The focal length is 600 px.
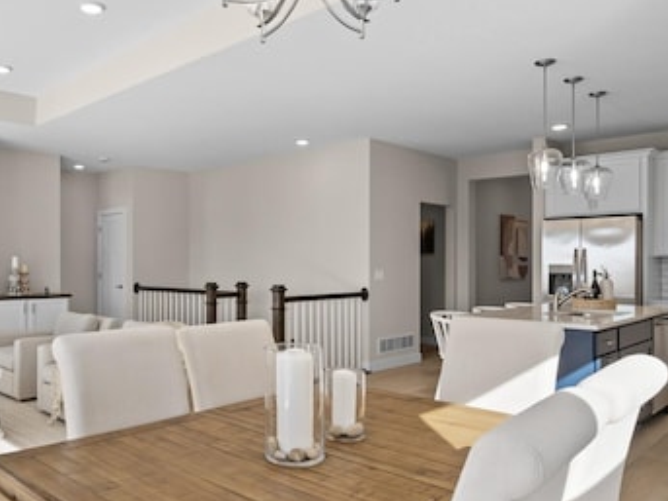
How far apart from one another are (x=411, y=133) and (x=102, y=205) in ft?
15.4

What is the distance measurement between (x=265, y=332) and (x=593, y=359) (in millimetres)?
2374

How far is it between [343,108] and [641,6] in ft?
7.91

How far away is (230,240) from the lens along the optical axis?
26.8 ft

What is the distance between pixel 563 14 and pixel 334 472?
308 cm

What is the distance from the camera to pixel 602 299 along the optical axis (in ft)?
16.9

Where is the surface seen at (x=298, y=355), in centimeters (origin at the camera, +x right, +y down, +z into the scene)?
(-9, 24, 136)

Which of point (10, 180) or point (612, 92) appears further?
point (10, 180)

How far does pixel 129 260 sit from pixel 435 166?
4.21m

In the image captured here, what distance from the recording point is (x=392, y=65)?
4.28 metres

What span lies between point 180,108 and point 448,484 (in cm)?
439

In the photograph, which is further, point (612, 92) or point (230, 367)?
point (612, 92)

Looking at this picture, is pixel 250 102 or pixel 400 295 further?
pixel 400 295

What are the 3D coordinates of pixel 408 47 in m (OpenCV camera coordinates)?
(0.43, -1.27, 3.94)

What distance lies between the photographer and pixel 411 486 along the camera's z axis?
4.32 feet

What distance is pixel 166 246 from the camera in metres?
8.37

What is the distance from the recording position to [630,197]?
21.3ft

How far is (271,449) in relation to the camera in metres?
1.43

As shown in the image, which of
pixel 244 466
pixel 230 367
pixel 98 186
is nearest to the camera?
pixel 244 466

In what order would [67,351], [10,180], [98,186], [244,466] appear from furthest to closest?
[98,186], [10,180], [67,351], [244,466]

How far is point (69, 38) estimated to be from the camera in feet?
13.3

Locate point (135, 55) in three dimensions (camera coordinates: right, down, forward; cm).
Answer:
(-151, -147, 437)

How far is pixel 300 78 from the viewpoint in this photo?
4.50 m
